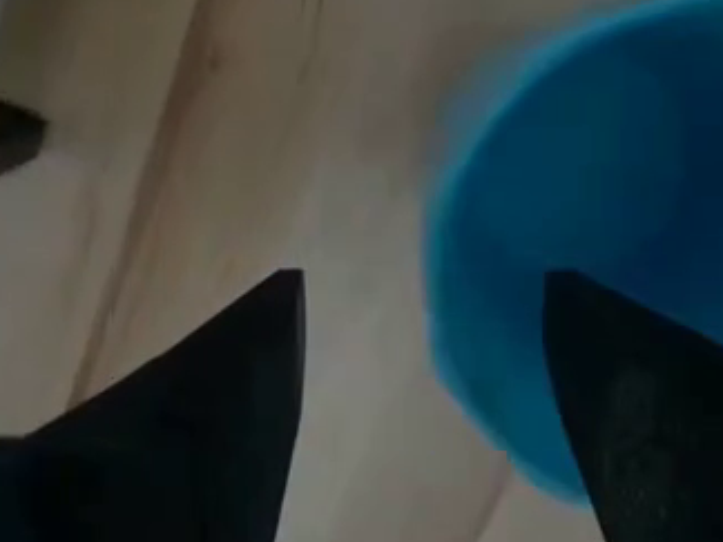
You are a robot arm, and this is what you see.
teleop check: sideways distance from claw to the bright blue mug located at (721,219)? Use a full sentence.
Compared with the fingertips, the bright blue mug located at (721,219) sits off to the side by 2.9 in right.
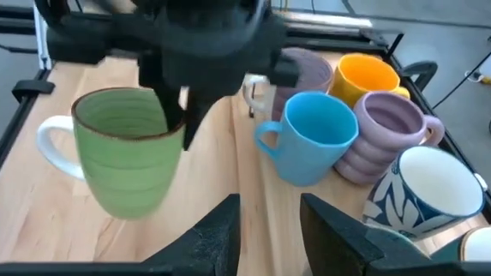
teleop check: sideways distance from claw to the white leaf-patterned mug located at (433,189)? Use a full sentence.
Compared with the fingertips, the white leaf-patterned mug located at (433,189) sits off to the side by 6.7 in right.
